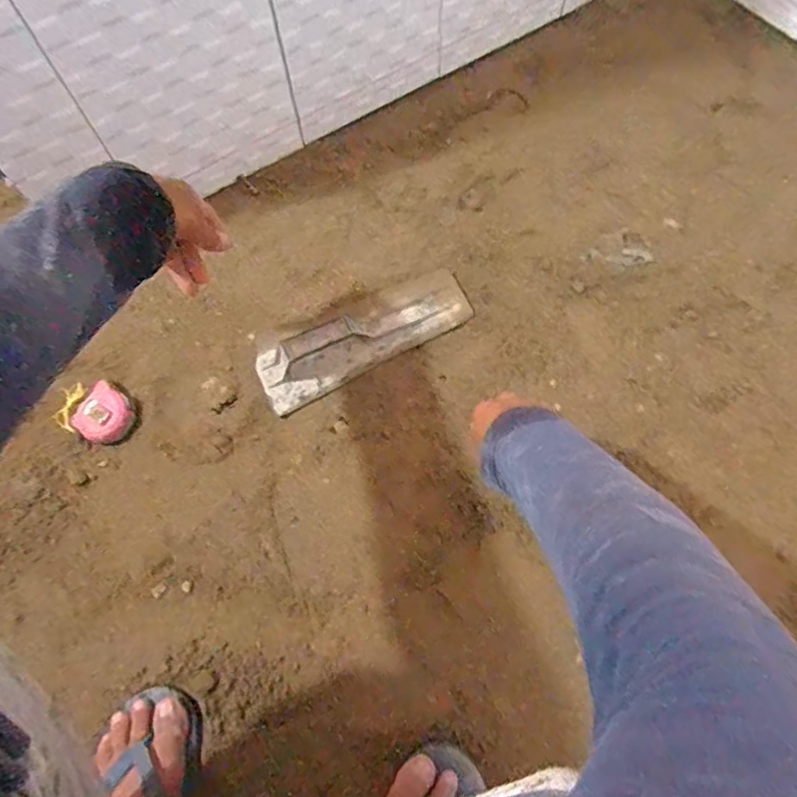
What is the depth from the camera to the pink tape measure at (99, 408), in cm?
70.2
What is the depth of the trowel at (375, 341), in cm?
72.0
